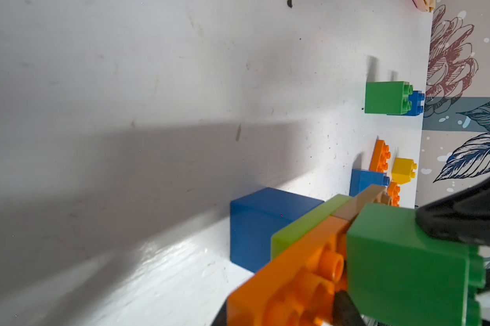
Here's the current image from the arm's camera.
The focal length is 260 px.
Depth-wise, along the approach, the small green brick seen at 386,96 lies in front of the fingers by 21.1 centimeters.
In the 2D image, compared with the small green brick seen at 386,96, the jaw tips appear lower.
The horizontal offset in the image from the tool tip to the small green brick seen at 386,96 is 10.7 centimeters right.
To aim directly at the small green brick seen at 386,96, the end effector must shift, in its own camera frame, up.
